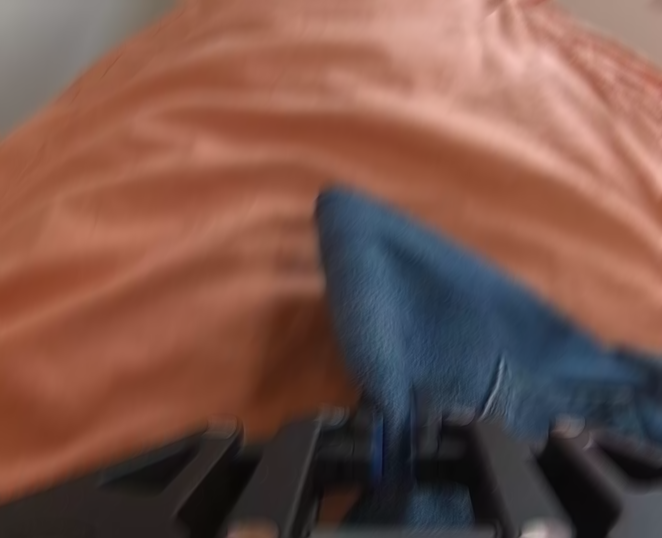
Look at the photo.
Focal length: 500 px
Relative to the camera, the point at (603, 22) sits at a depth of 128.2cm.
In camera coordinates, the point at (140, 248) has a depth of 22.4cm.
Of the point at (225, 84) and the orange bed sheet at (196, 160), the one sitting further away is the point at (225, 84).
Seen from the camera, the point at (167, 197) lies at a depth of 24.8cm.
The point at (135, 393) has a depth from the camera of 18.4cm.
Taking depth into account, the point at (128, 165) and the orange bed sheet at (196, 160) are 3.9cm apart.
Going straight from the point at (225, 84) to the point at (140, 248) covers 14.4cm.
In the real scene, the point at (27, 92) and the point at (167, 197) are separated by 79.0cm, point to point.
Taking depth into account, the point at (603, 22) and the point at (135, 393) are 167.4cm apart.
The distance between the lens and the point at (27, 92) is 77.8cm.
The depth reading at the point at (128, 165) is 25.3cm.
